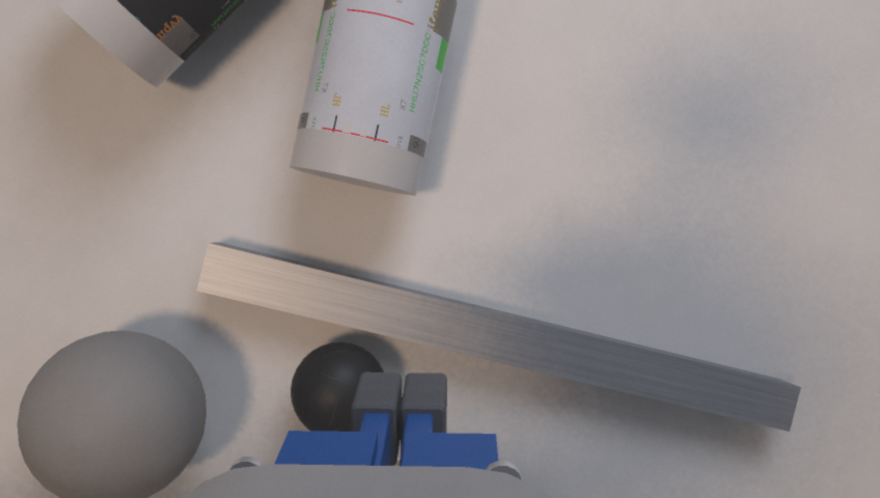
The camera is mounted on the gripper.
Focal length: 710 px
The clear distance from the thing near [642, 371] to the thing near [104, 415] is 2.4 cm.
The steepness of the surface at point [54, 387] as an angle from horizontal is 38 degrees.
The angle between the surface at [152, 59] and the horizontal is 68 degrees.
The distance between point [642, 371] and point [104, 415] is 21.3 cm.
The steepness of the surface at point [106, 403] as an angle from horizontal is 24 degrees.
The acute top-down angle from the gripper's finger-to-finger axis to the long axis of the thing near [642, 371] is 14 degrees.
